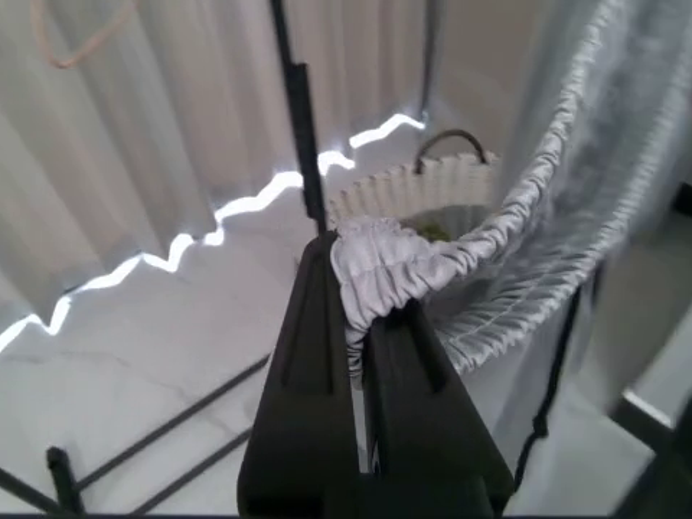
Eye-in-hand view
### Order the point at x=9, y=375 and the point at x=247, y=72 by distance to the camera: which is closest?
The point at x=9, y=375.

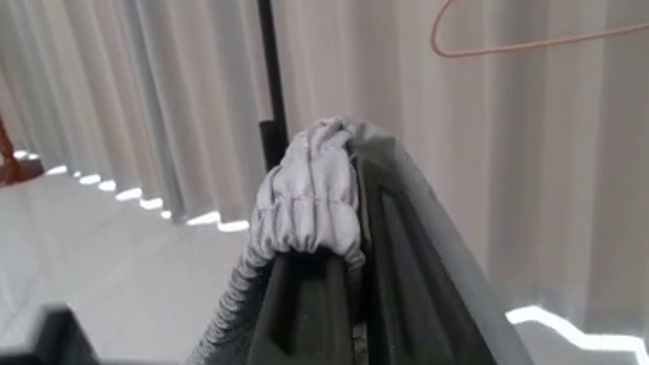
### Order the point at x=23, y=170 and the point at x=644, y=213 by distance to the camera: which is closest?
The point at x=644, y=213.

